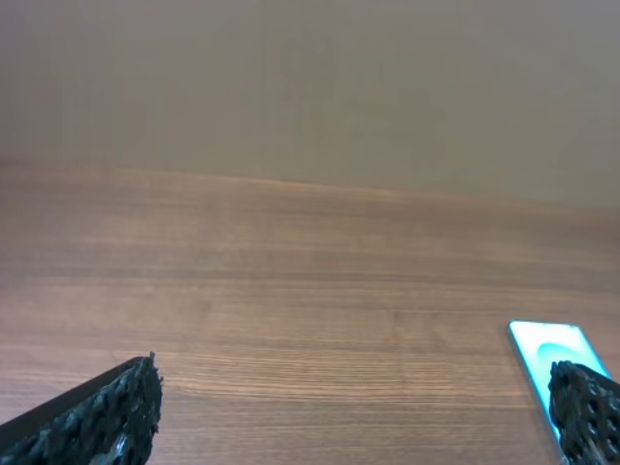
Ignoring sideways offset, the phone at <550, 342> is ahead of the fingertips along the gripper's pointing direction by 0.220 m.
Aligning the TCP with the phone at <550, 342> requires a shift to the right.
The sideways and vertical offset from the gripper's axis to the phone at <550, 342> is 0.166 m to the right and 0.178 m down.
